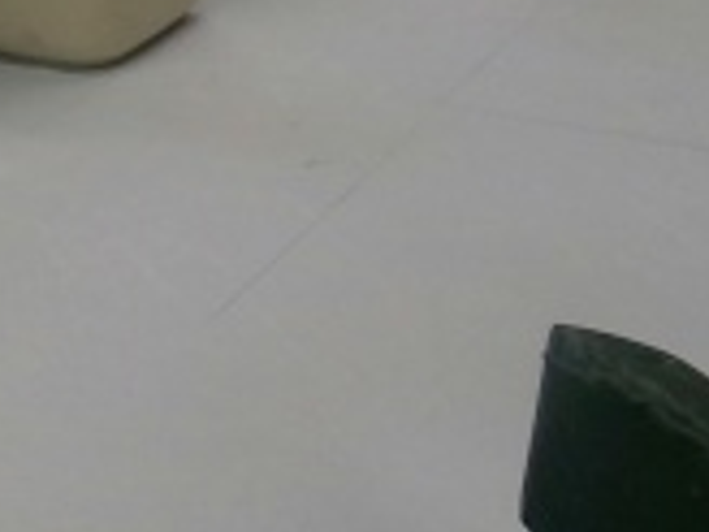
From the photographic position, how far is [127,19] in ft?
1.150

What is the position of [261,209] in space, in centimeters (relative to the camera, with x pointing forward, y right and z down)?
(27.0, -2.7, -1.6)

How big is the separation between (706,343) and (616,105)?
11.8 centimetres

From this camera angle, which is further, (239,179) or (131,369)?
(239,179)

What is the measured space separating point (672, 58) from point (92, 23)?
0.199 metres

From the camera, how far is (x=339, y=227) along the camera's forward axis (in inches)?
10.32

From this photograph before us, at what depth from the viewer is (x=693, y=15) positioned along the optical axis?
380mm

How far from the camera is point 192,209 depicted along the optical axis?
27.0cm

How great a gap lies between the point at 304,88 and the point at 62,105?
0.086 m

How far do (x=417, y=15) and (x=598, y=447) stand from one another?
0.319 m

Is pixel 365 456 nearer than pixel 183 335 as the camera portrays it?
Yes

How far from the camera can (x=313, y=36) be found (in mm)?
378

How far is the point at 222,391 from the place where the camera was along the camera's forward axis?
0.676ft

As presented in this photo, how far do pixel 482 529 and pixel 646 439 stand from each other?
96mm

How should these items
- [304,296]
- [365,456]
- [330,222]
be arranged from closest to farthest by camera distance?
[365,456] → [304,296] → [330,222]

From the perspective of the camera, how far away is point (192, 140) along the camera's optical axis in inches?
12.07

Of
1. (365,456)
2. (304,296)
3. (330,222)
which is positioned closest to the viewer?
(365,456)

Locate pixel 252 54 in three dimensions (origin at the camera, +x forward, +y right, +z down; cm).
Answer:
(36.4, -4.0, -8.0)

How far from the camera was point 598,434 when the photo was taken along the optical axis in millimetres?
93

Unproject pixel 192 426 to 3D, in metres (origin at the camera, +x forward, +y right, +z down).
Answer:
(0.196, -0.034, 0.034)

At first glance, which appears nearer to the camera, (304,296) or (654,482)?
(654,482)

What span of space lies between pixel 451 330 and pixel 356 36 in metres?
0.184

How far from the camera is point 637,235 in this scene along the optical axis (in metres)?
0.257
